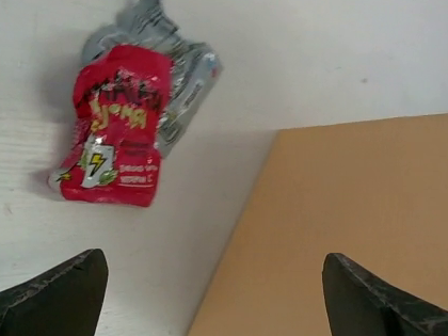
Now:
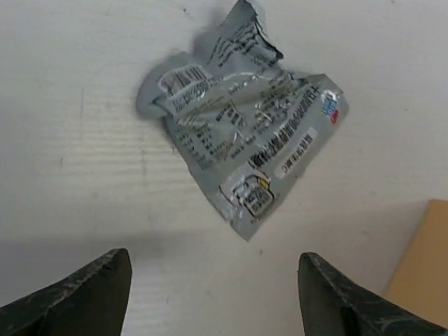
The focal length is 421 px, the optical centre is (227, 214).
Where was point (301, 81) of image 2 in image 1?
[190, 46]
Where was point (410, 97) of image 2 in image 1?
[262, 66]
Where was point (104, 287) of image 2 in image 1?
on the gripper
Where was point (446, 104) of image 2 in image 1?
[286, 72]
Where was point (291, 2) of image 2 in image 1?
out of view
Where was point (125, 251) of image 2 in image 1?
on the gripper
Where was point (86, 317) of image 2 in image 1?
on the gripper
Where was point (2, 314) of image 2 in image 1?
on the gripper
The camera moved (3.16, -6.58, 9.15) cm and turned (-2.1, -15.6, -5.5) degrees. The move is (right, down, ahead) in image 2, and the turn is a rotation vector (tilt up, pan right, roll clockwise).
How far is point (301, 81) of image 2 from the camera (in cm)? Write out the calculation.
In image 1: (190, 46)
Lens distortion: small
Without the rotation = (190, 46) rotated by (2.1, 15.6, 5.5) degrees = (324, 27)
Parallax in y = 27 - 81 = -54 px
Pixels from centre = 27 - 214 = -187 px
Depth = (focal length * move down - pixels from centre * move ahead) / parallax = (421 * (-6.58) - (-187) * 9.15) / (-54) = (-2770.18 - (-1711.05)) / (-54) = -1059.13 / (-54) = 19.6 cm
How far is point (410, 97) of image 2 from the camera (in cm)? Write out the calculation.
In image 1: (262, 66)
Lens distortion: small
Without the rotation = (262, 66) rotated by (2.1, 15.6, 5.5) degrees = (401, 48)
Parallax in y = 48 - 97 = -49 px
Pixels from centre = 48 - 214 = -166 px
Depth = (focal length * move down - pixels from centre * move ahead) / parallax = (421 * (-6.58) - (-166) * 9.15) / (-49) = (-2770.18 - (-1518.9)) / (-49) = -1251.28 / (-49) = 25.5 cm
